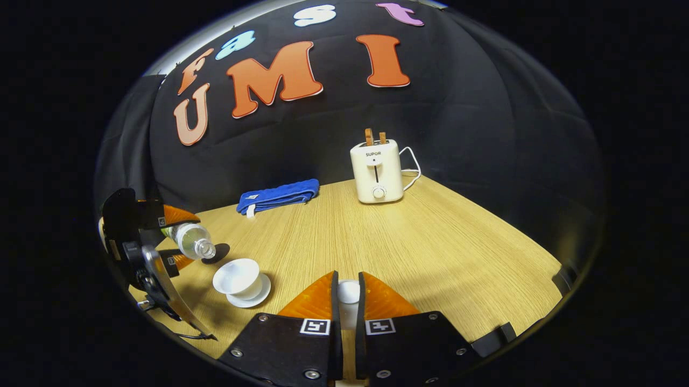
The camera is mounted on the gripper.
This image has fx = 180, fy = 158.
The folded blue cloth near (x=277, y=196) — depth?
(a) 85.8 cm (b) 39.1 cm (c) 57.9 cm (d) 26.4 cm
c
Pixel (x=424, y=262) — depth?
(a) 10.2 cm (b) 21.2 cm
b
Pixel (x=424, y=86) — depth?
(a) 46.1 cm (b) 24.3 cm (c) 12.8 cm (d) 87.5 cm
a
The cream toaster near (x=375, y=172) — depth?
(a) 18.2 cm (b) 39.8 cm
b
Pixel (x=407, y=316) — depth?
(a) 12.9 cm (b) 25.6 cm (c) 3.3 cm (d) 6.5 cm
d
